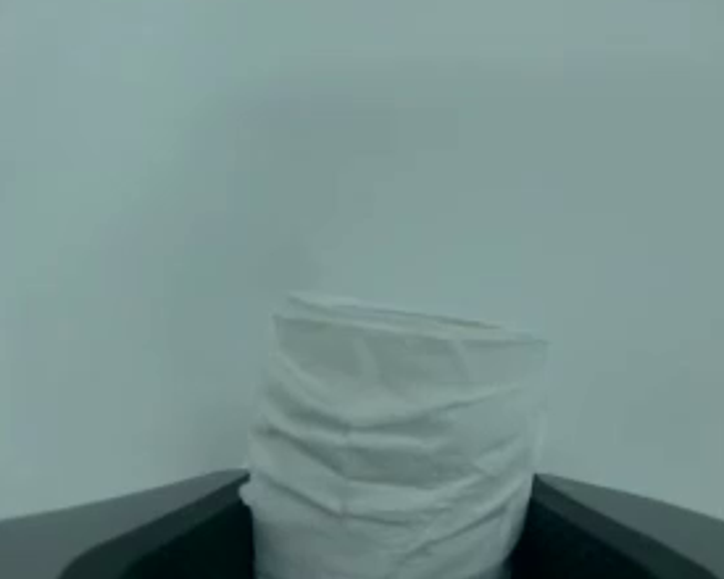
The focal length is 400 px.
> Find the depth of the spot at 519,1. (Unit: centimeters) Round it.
18 centimeters.
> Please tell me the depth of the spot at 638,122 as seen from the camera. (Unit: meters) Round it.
0.15 meters.
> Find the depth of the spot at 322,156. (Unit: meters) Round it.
0.21 meters.
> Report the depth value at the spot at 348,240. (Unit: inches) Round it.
8 inches.
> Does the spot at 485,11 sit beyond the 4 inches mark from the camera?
Yes.
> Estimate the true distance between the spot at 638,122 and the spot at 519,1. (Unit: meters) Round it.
0.09 meters.
